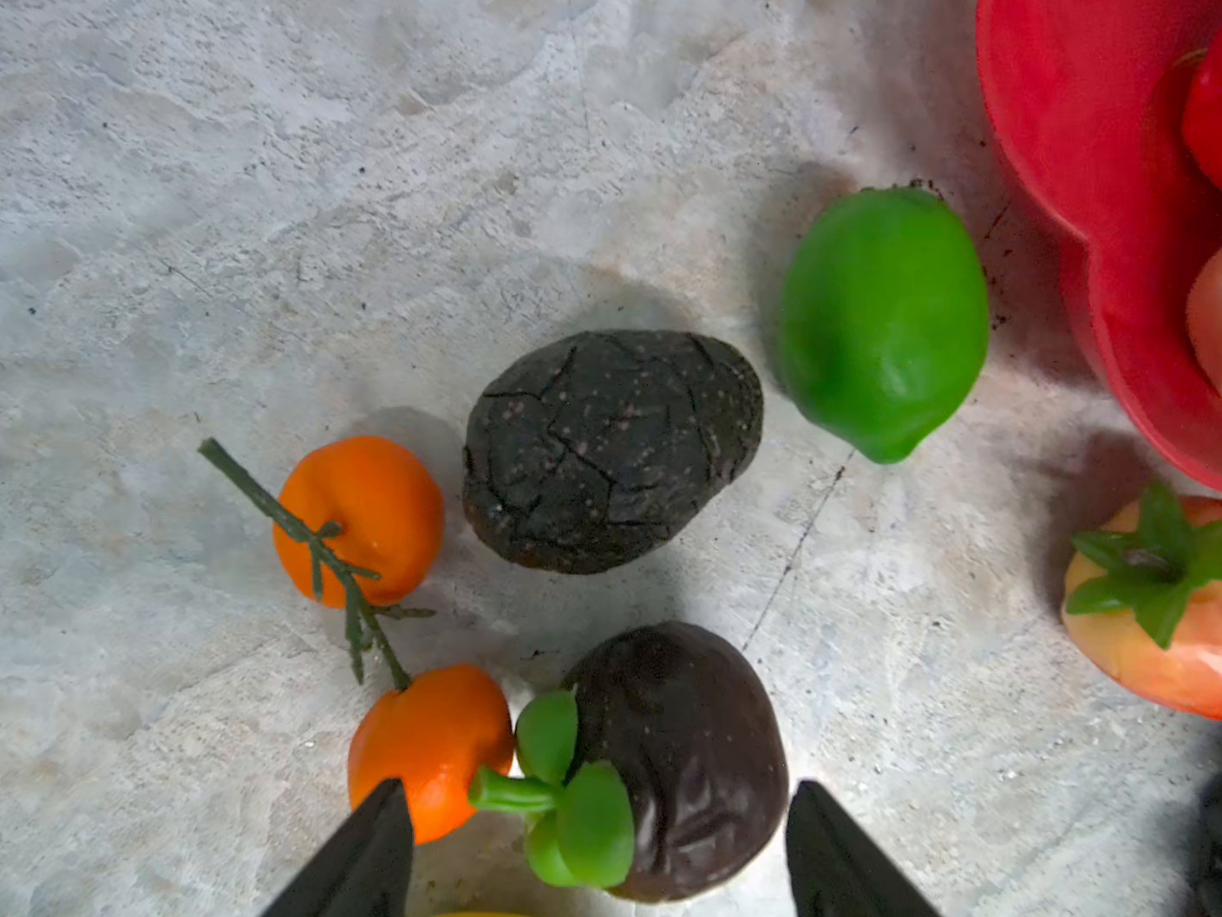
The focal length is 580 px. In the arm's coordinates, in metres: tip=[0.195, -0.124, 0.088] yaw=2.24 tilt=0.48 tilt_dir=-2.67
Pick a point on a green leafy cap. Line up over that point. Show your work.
Green leafy cap: at (1166, 560)
Going straight down, the gripper lands at: (574, 716)
Offset right in the image ≈ 0.163 m
Offset up in the image ≈ 0.028 m
Image right, in the arm's axes = (cos(yaw), sin(yaw)) = (cos(2.24), sin(2.24)) = (-0.620, 0.784)
Image up, in the arm's axes = (-sin(yaw), cos(yaw)) = (-0.784, -0.620)
Move = offset right · image right + offset up · image up = 0.163 · (-0.620, 0.784) + 0.028 · (-0.784, -0.620) = (-0.123, 0.110) m
Goal = tip + move = (0.195, -0.124) + (-0.123, 0.110) = (0.072, -0.014) m
Length of the move = √((-0.123)² + 0.110²) = 0.165 m
Lined up to begin with (within 0.02 m)? 0.165 ≥ 0.02, so no
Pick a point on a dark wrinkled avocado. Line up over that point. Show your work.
Dark wrinkled avocado: at (617, 422)
Going straight down, the gripper lands at: (574, 716)
Offset right in the image ≈ 0.009 m
Offset up in the image ≈ 0.061 m
Image right, in the arm's axes = (cos(yaw), sin(yaw)) = (cos(2.24), sin(2.24)) = (-0.620, 0.784)
Image up, in the arm's axes = (-sin(yaw), cos(yaw)) = (-0.784, -0.620)
Move = offset right · image right + offset up · image up = 0.009 · (-0.620, 0.784) + 0.061 · (-0.784, -0.620) = (-0.053, -0.031) m
Goal = tip + move = (0.195, -0.124) + (-0.053, -0.031) = (0.142, -0.155) m
Length of the move = √((-0.053)² + (-0.031)²) = 0.061 m
Lined up to begin with (within 0.02 m)? 0.061 ≥ 0.02, so no
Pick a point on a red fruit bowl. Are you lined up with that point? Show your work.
Red fruit bowl: at (1097, 10)
Going straight down, the gripper lands at: (574, 716)
Offset right in the image ≈ 0.177 m
Offset up in the image ≈ 0.193 m
Image right, in the arm's axes = (cos(yaw), sin(yaw)) = (cos(2.24), sin(2.24)) = (-0.620, 0.784)
Image up, in the arm's axes = (-sin(yaw), cos(yaw)) = (-0.784, -0.620)
Move = offset right · image right + offset up · image up = 0.177 · (-0.620, 0.784) + 0.193 · (-0.784, -0.620) = (-0.261, 0.019) m
Goal = tip + move = (0.195, -0.124) + (-0.261, 0.019) = (-0.066, -0.105) m
Length of the move = √((-0.261)² + 0.019²) = 0.262 m
Lined up (within 0.02 m)? 0.262 ≥ 0.02, so no
